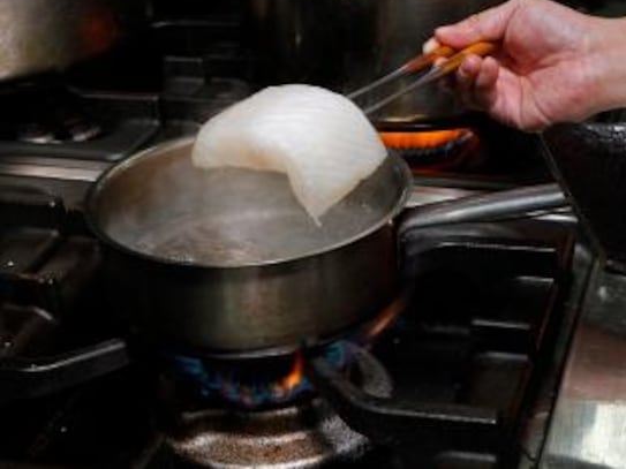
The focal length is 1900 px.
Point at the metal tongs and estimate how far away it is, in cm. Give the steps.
Position in the image: (419, 65)
Edge pixels: (352, 100), (492, 43)
Size in pixels = √((492 − 352)² + (100 − 43)²) = 151 px
Physical size ≈ 10.8 cm
Distance = focal length × physical size / size in pixels = 1900 × 10.8 / 151 = 135.9 cm
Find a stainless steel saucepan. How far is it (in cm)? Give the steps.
Position in the image: (256, 249)
Edge pixels: (104, 259), (560, 204)
Size in pixels = √((560 − 104)² + (259 − 204)²) = 459 px
Physical size ≈ 28.3 cm
Distance = focal length × physical size / size in pixels = 1900 × 28.3 / 459 = 117.1 cm
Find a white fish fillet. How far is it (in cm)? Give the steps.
Position in the image: (294, 142)
Edge pixels: (202, 128), (386, 153)
Size in pixels = √((386 − 202)² + (153 − 128)²) = 186 px
Physical size ≈ 11.7 cm
Distance = focal length × physical size / size in pixels = 1900 × 11.7 / 186 = 119.5 cm
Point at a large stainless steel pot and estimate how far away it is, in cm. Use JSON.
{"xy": [383, 2], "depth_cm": 137.7}
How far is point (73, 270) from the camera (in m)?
1.244
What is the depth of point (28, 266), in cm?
124.1
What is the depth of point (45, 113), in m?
1.447
